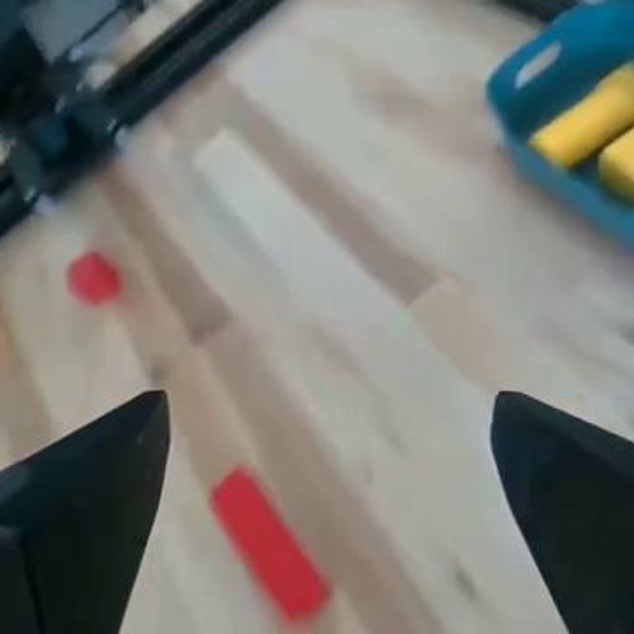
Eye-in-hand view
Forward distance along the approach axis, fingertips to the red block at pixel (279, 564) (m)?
0.155 metres forward.

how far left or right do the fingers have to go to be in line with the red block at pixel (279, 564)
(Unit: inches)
Should be 0.4 inches left.

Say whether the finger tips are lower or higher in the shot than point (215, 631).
In the shot, the finger tips appear higher than point (215, 631).

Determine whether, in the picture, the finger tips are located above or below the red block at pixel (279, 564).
The finger tips appear above the red block at pixel (279, 564) in the picture.

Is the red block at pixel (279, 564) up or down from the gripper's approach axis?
Go down.

